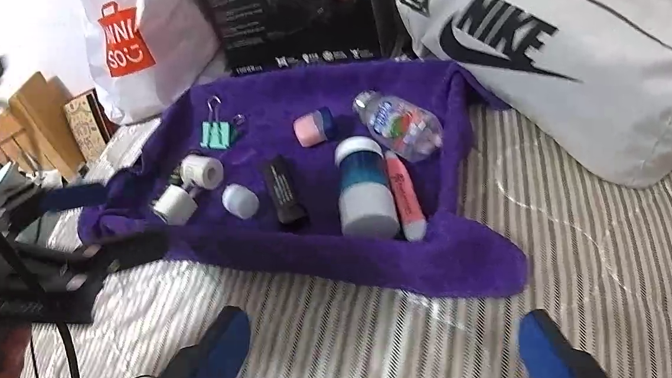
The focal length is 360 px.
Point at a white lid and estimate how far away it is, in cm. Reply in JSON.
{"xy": [353, 144], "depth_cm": 25.9}
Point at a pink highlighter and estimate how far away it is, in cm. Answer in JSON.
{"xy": [405, 198], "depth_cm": 24.8}
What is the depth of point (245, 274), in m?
0.25
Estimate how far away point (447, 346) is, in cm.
19.7
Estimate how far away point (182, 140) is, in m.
0.37
